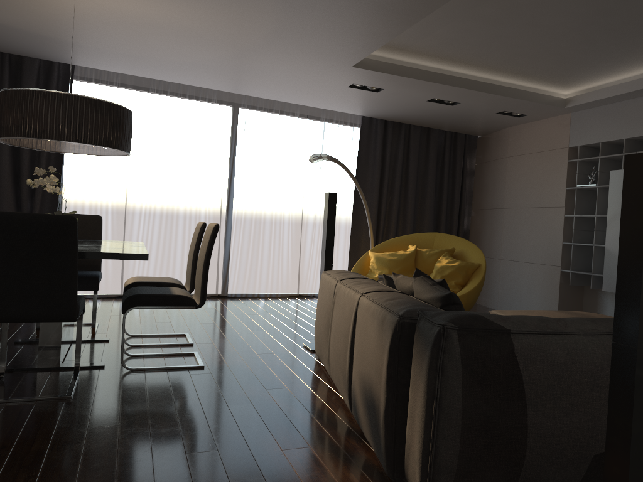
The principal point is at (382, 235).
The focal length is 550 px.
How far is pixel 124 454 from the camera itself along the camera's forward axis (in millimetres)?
2272

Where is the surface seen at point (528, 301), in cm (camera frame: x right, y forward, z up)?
(184, 695, -83)

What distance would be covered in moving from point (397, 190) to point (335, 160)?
1874 mm

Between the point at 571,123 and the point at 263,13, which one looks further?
the point at 571,123

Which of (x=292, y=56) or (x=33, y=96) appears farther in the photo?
(x=292, y=56)

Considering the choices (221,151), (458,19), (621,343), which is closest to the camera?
(621,343)

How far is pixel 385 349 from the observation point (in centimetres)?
222

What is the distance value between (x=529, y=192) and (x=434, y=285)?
4735 mm

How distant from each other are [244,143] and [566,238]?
4169mm

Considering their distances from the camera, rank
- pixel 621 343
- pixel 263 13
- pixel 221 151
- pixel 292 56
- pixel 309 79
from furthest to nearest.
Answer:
pixel 221 151, pixel 309 79, pixel 292 56, pixel 263 13, pixel 621 343

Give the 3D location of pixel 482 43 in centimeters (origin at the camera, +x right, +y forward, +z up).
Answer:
(89, 487, 169)

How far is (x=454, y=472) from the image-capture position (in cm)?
188

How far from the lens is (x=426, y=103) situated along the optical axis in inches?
254

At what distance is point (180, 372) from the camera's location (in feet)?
11.6

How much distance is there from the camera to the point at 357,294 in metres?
2.91

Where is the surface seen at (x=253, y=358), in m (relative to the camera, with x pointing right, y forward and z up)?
(-0.94, 4.01, -0.89)

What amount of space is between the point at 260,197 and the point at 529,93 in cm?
357

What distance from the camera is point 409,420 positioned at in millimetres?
2034

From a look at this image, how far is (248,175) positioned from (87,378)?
422cm

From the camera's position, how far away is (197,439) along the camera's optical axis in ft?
8.14

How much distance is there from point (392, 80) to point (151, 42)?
7.39ft

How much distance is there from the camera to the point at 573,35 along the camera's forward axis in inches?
179

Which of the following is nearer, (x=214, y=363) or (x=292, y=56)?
(x=214, y=363)
